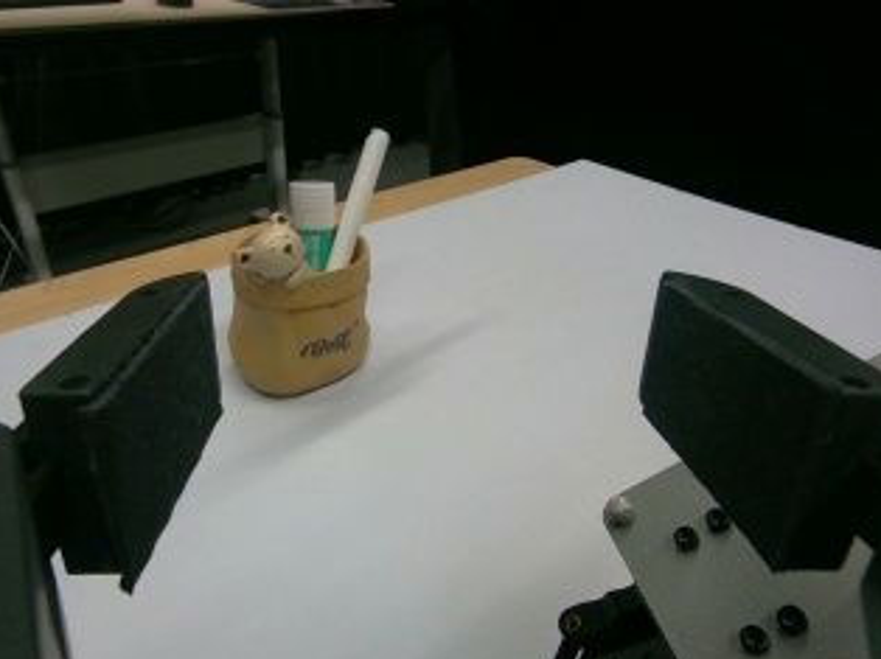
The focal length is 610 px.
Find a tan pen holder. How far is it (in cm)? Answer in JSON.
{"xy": [296, 329], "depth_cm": 32.8}
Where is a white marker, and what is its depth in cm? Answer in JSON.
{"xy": [363, 186], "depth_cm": 35.0}
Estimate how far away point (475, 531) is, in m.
0.278
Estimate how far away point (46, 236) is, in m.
2.037
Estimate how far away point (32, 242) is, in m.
1.573
